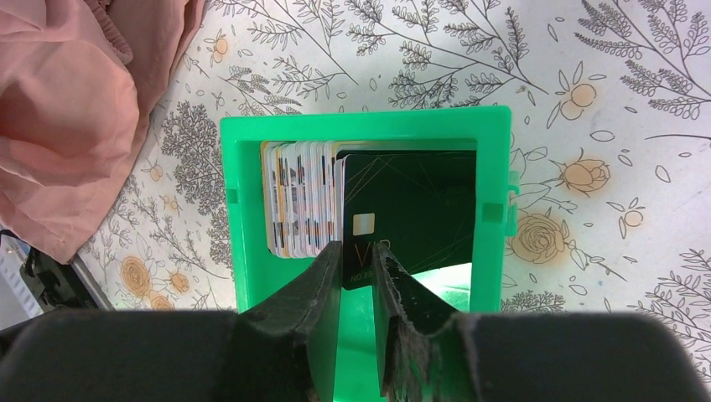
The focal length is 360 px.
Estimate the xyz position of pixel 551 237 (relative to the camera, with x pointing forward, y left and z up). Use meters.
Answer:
(0.187, -0.100, -0.017)

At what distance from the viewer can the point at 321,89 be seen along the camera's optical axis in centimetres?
22.1

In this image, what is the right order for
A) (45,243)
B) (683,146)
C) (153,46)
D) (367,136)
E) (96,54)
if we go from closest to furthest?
(367,136) < (683,146) < (96,54) < (153,46) < (45,243)

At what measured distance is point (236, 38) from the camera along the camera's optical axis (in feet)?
0.78

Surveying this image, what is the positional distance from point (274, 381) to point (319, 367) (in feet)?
0.10

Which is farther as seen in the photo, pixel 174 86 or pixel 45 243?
pixel 45 243

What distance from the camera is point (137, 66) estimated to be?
0.26m

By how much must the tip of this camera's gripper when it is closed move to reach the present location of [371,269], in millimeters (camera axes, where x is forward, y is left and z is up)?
(5, -6, -9)

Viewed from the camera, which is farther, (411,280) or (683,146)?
(683,146)

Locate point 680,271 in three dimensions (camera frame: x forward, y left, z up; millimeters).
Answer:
(168, -151, -31)

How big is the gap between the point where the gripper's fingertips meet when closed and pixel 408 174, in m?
0.04

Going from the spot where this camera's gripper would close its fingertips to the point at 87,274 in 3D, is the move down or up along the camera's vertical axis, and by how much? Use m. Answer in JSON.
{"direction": "down", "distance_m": 0.051}

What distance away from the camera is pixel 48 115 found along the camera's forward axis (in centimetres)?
24.6

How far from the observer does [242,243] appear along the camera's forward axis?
0.547ft

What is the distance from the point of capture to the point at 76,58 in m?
0.22

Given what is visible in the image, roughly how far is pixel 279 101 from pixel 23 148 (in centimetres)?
18.7

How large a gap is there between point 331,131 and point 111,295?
0.33m

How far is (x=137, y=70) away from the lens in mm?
264

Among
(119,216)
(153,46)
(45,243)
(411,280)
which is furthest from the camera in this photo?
(45,243)

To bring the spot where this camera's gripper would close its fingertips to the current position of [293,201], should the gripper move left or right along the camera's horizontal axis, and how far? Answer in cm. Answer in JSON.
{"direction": "left", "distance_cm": 2.9}

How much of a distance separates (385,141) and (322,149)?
27mm

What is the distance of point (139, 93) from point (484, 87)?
24.3 cm

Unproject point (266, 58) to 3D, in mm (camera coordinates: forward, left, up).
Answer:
(232, 60, 95)

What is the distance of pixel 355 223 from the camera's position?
5.76 inches

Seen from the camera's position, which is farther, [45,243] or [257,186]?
[45,243]

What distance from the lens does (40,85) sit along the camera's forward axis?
0.22 m

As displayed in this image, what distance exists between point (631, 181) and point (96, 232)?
41.3 centimetres
